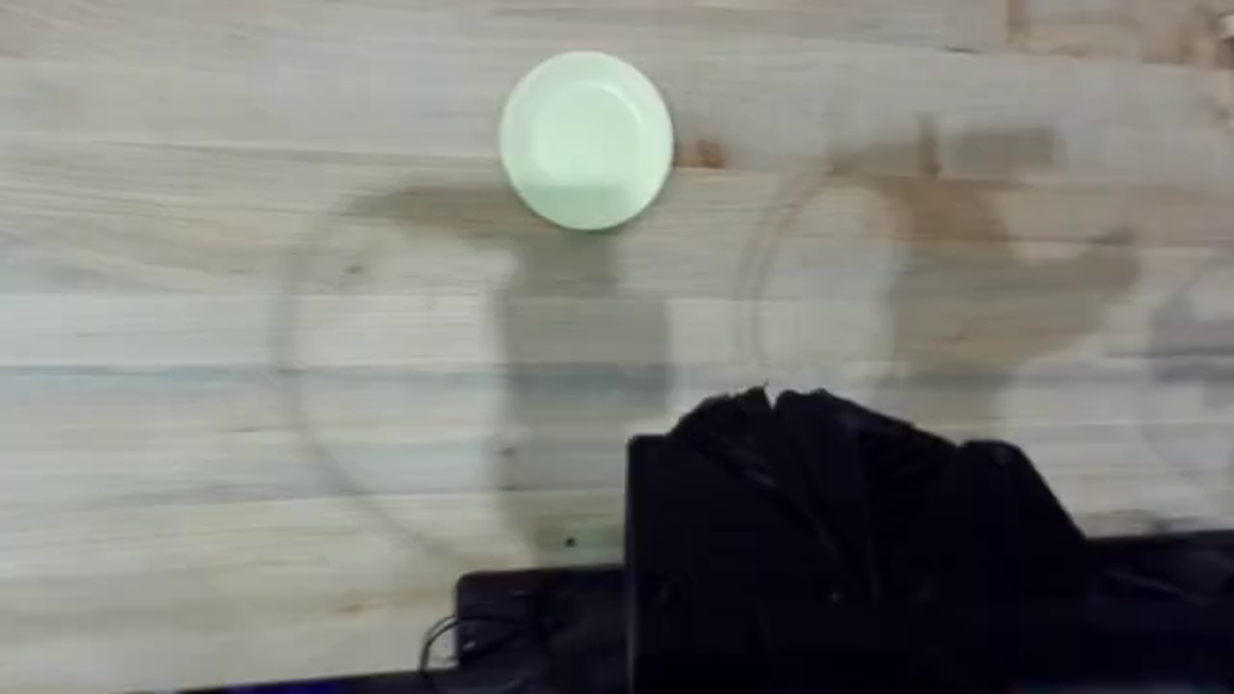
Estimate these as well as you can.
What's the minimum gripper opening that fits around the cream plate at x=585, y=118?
Approx. 11 cm.
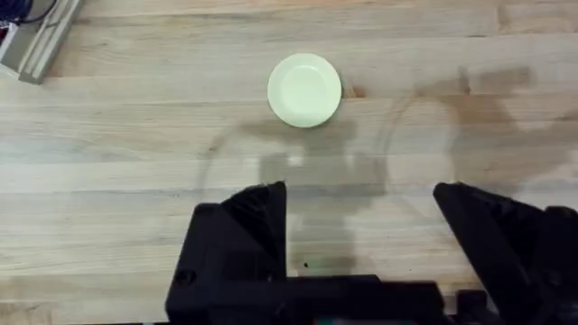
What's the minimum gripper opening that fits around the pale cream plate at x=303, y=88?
Approx. 12 cm.
